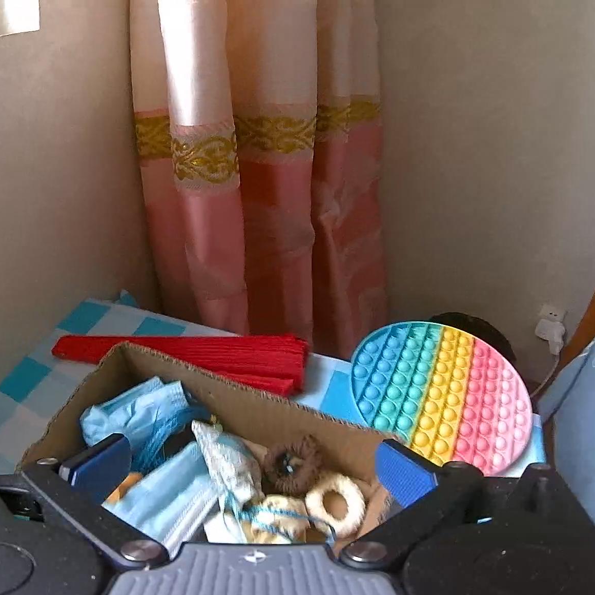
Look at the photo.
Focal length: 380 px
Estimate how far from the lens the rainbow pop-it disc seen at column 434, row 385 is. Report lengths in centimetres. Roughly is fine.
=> 34
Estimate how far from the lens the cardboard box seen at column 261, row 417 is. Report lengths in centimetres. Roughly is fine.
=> 28
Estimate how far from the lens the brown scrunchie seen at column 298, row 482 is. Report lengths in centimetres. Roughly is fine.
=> 25
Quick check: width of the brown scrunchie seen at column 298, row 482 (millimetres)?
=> 42
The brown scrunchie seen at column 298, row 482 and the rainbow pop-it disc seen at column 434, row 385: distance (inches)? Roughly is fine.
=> 7
